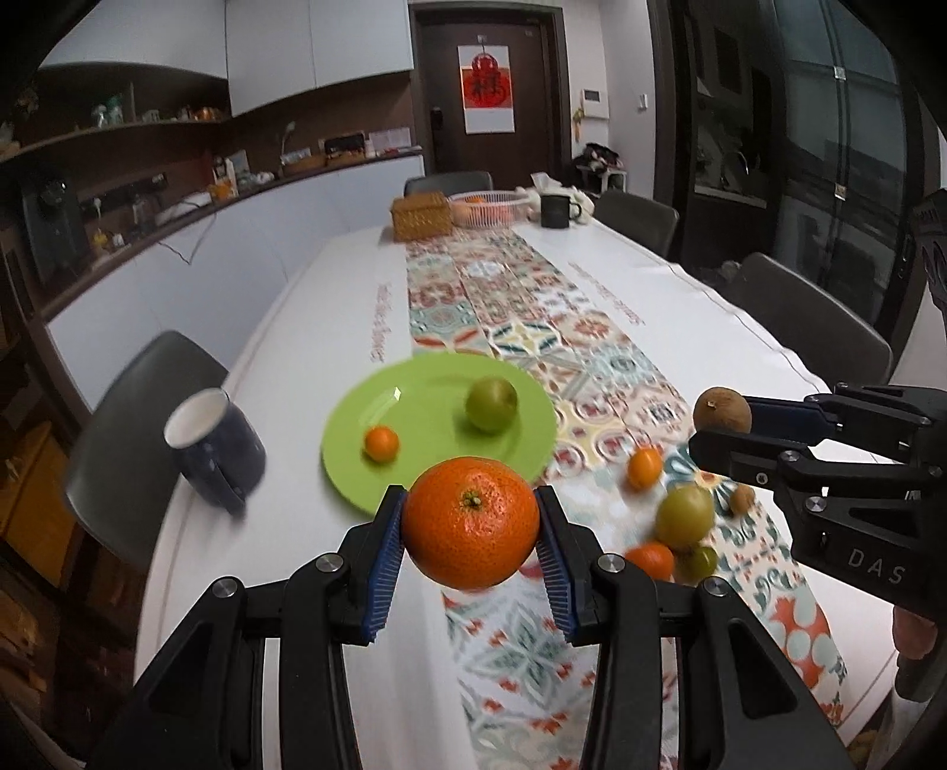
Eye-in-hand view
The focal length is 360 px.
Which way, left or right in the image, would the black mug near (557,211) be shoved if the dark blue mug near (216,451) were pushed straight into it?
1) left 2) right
2) right
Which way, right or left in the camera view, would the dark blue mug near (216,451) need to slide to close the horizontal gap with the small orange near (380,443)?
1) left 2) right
2) right
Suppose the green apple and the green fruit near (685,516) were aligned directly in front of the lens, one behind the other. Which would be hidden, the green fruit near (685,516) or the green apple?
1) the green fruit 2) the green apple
2) the green apple
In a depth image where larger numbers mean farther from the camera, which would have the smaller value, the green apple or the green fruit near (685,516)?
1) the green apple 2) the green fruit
2) the green fruit
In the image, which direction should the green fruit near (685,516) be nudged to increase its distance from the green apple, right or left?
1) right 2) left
1) right
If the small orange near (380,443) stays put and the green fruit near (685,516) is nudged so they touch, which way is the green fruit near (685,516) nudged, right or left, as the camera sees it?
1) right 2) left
2) left
